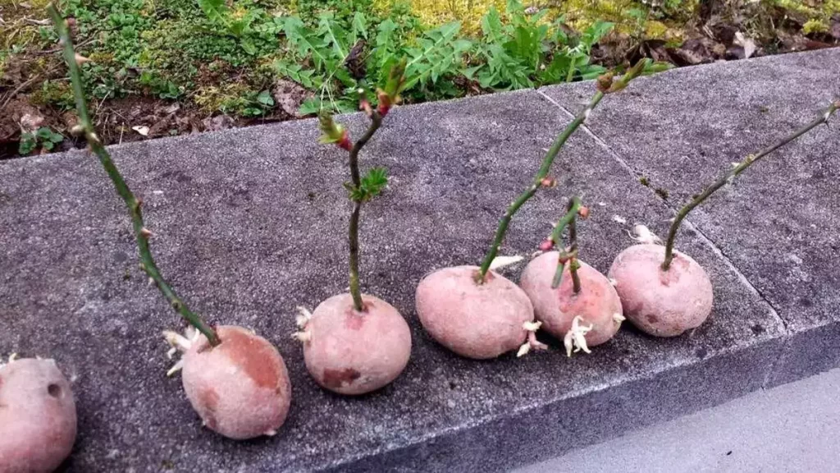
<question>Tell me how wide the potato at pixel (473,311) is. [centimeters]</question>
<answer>5.6 centimetres</answer>
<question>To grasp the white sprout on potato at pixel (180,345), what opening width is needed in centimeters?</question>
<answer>1.7 centimetres</answer>
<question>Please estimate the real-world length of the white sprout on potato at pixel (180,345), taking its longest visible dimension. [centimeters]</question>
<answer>3.3 centimetres</answer>
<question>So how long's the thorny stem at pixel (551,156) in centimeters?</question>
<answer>16.4 centimetres</answer>
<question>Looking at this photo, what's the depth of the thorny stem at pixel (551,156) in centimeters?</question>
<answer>62.6 centimetres</answer>
